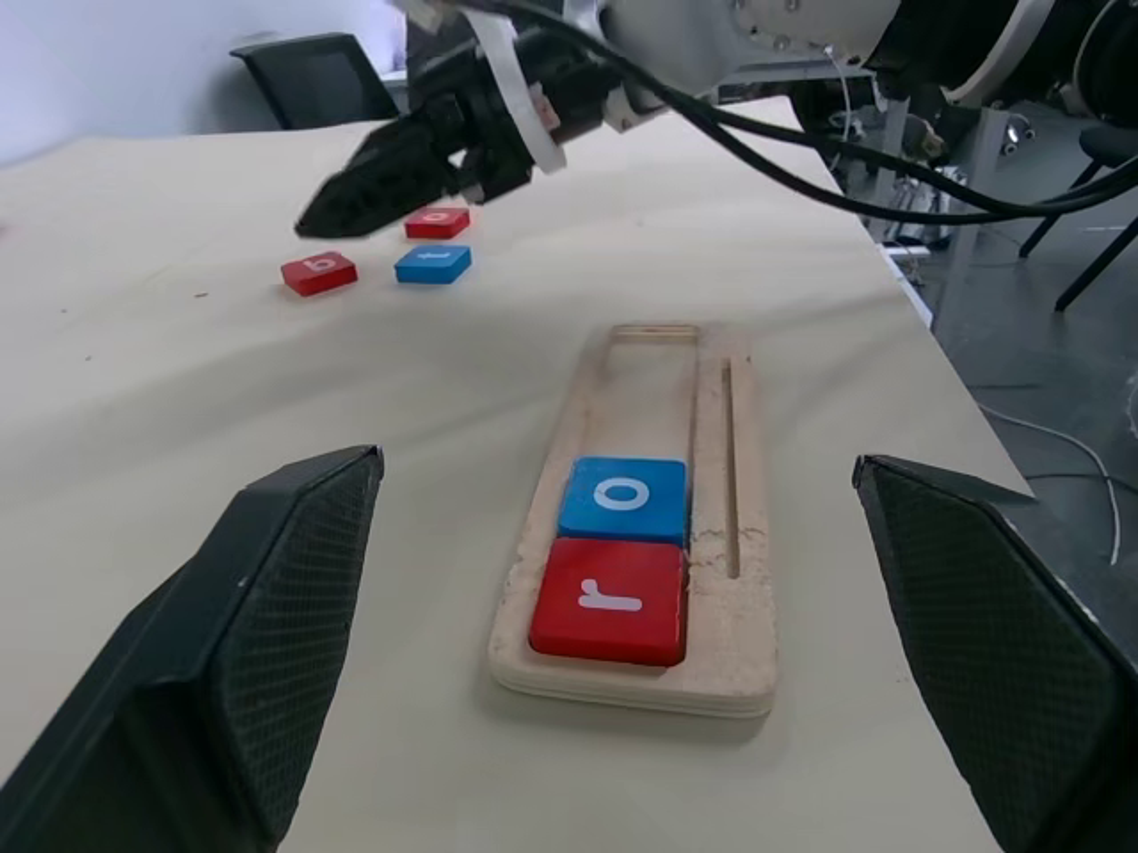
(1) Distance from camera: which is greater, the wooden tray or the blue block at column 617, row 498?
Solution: The wooden tray
